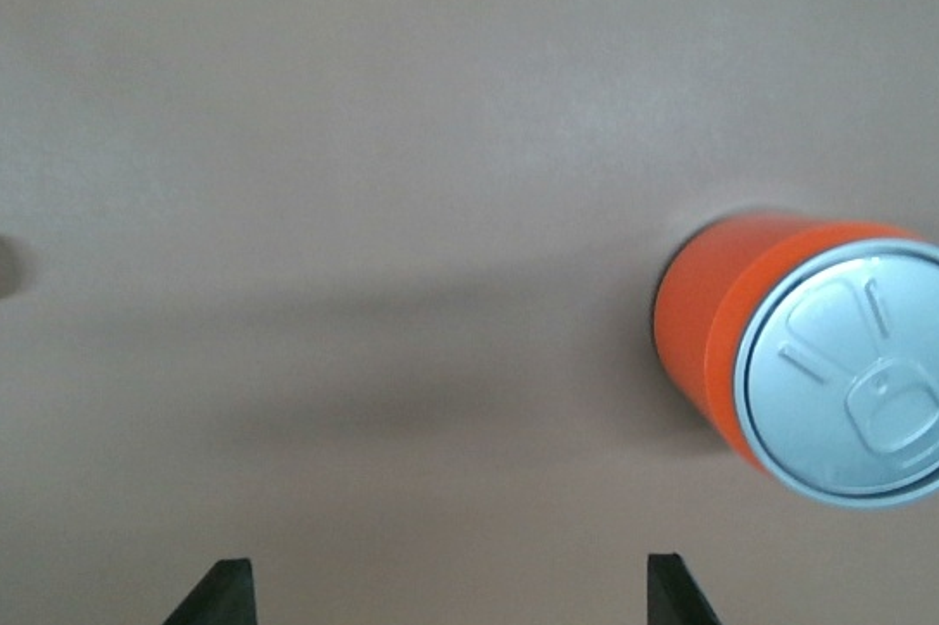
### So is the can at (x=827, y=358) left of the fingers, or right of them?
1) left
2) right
2

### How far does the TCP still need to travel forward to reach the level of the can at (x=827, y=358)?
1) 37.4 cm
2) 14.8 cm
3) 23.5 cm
3

